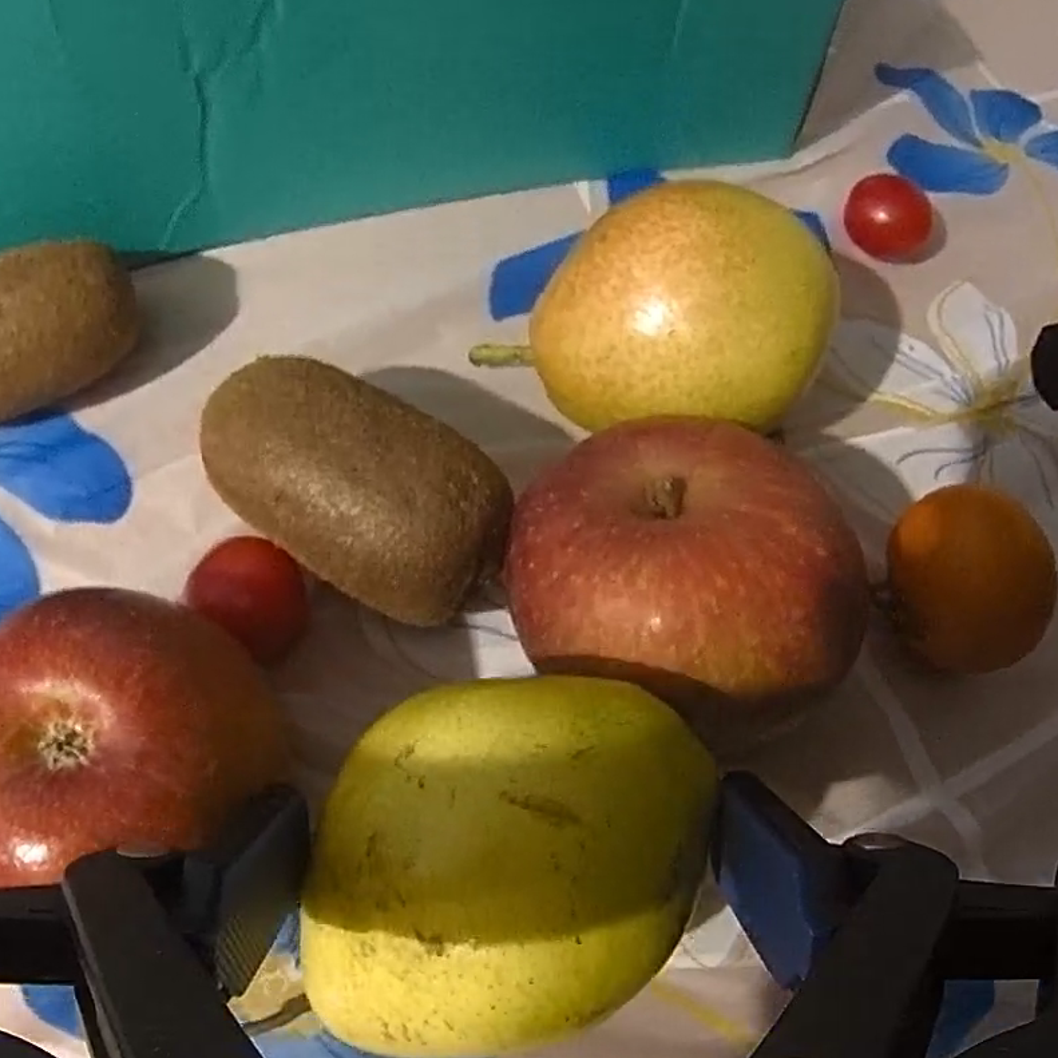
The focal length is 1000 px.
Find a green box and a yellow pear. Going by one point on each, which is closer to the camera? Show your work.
Green box: at (289, 62), depth ≈ 20.7 cm
Yellow pear: at (503, 864), depth ≈ 12.1 cm
Compare the depths: 12.1 < 20.7
Closer to the camera: yellow pear
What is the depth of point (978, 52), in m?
0.334
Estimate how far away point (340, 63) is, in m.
0.211
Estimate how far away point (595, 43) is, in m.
0.229
